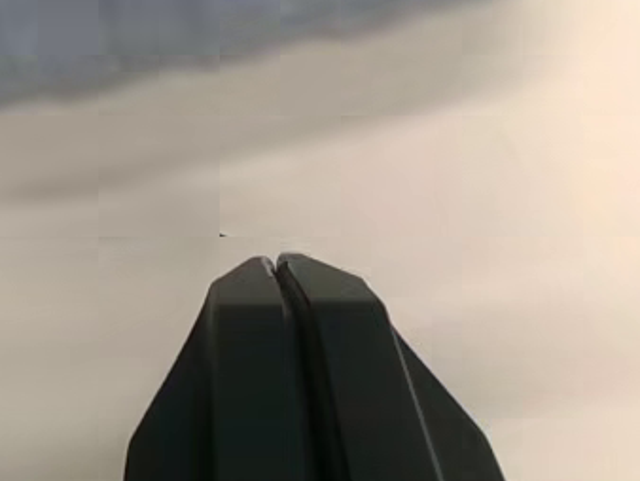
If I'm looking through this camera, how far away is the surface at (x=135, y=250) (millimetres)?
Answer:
Somewhere near 129 millimetres.
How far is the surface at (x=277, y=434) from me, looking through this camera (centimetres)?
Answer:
It's about 6.2 centimetres away.
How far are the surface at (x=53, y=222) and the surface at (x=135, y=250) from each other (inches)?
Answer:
Straight line: 0.6 inches.
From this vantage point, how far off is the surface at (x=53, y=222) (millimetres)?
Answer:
Close to 127 millimetres.
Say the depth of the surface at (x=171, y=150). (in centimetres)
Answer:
About 12.8 centimetres from the camera.
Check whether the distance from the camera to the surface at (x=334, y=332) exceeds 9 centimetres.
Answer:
no
